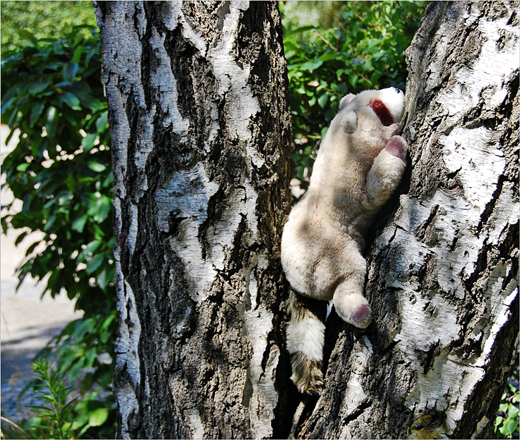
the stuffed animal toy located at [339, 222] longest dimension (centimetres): 35
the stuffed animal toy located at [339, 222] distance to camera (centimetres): 87
